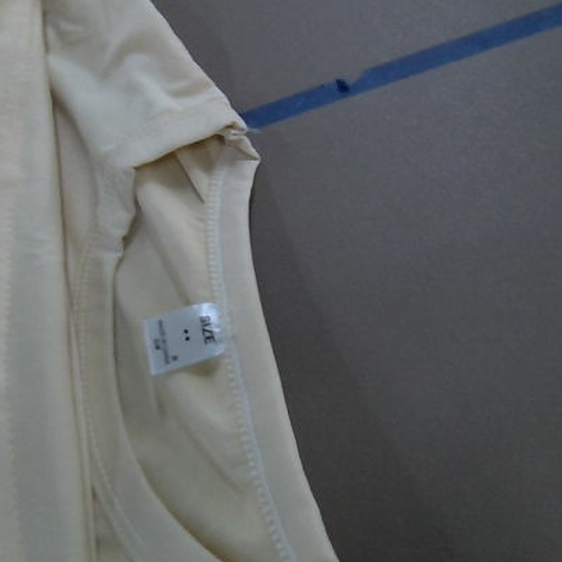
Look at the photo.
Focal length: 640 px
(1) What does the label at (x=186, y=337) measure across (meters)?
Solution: 0.029 meters
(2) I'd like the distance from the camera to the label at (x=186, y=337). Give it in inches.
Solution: 8.9 inches
